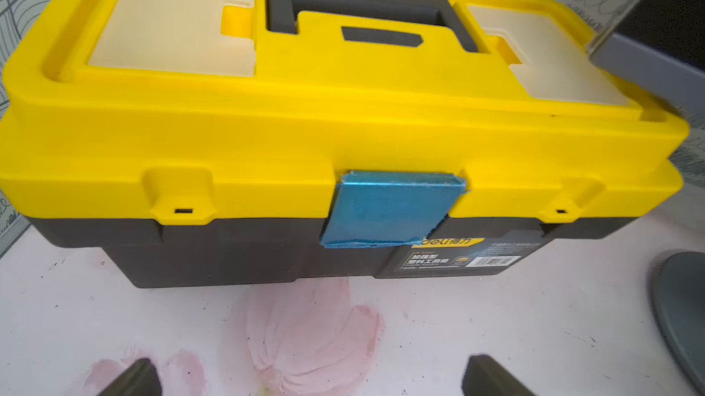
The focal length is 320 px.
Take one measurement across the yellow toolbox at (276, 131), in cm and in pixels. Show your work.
Physical span ≈ 32.1 cm
Edges: (8, 94), (678, 188)
Span in the image = √((678 − 8)² + (188 − 94)²) = 677 px
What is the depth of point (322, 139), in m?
0.140
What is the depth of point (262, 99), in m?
0.135
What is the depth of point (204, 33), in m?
0.159
